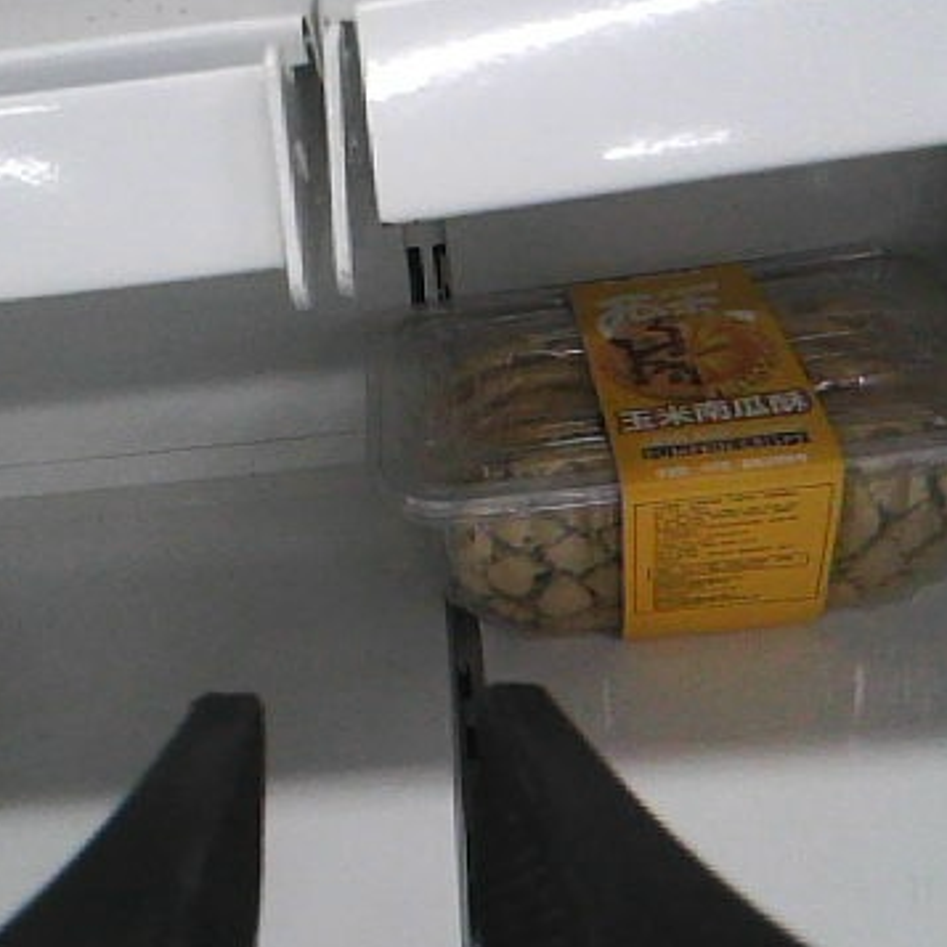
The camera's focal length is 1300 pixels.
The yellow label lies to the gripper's right.
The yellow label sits 455 mm from the camera.
